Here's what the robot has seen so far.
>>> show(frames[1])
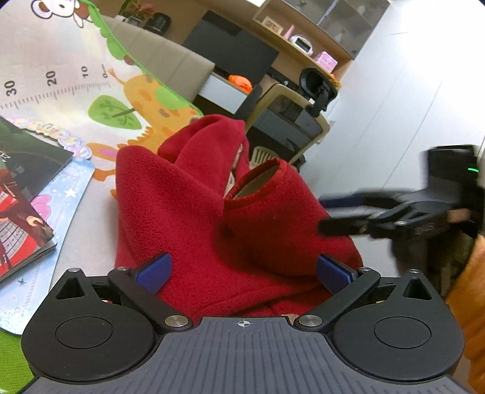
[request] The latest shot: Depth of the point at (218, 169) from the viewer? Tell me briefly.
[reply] That's 31.1 cm.
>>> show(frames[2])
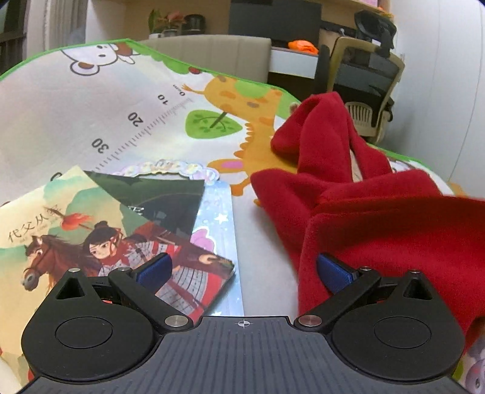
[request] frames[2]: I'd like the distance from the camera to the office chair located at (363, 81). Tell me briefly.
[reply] 95.0 cm from the camera.
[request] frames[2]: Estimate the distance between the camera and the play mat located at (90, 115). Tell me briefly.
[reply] 31.7 cm, roughly.
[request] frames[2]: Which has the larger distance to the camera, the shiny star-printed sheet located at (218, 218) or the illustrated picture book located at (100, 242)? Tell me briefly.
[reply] The more distant is the shiny star-printed sheet.
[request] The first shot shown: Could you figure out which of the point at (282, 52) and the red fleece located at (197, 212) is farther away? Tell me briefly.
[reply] The farther one is the point at (282, 52).
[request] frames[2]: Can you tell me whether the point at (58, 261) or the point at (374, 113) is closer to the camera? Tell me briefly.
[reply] It looks like the point at (58, 261) is nearer.
